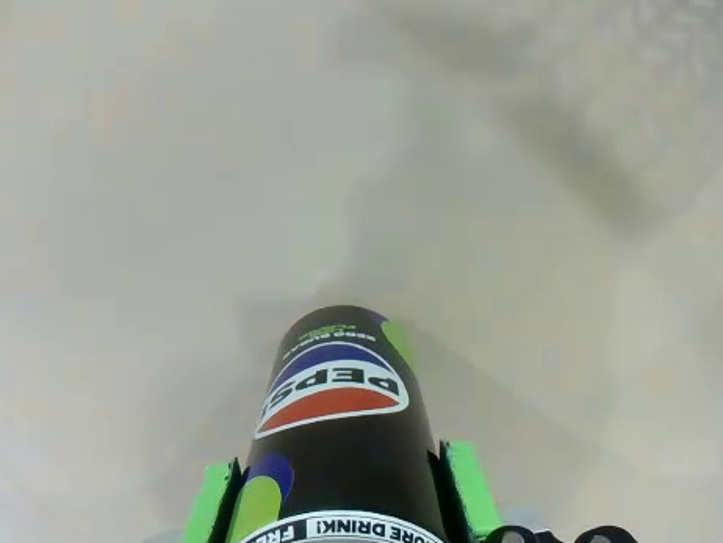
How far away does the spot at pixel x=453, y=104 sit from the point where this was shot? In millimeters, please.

About 224 millimeters from the camera.

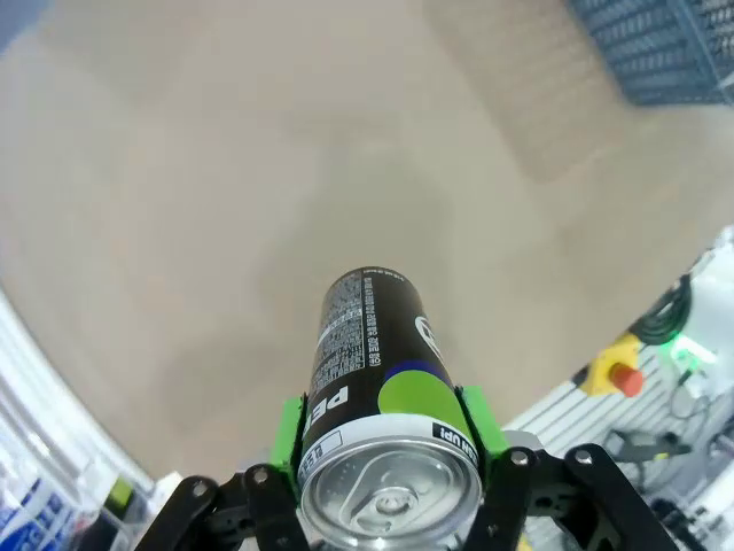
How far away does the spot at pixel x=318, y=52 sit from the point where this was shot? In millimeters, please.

About 279 millimeters from the camera.

